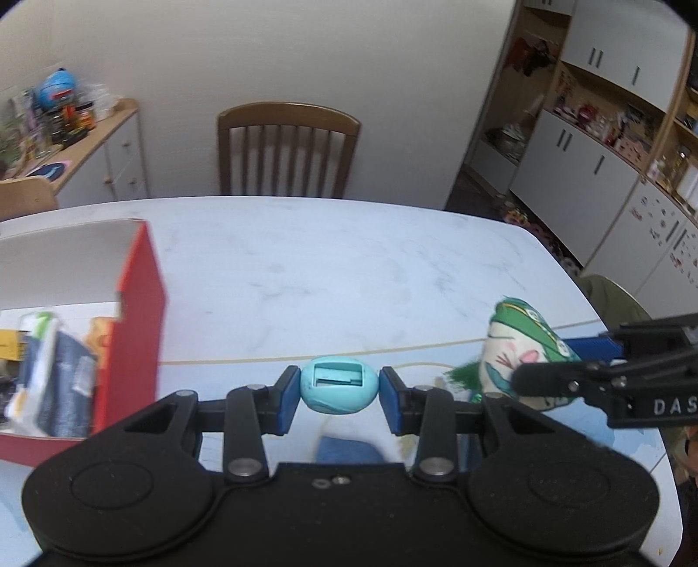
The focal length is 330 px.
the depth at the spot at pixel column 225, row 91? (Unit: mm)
roughly 858 mm

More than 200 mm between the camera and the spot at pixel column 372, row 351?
yes

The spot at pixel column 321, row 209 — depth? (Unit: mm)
roughly 514 mm

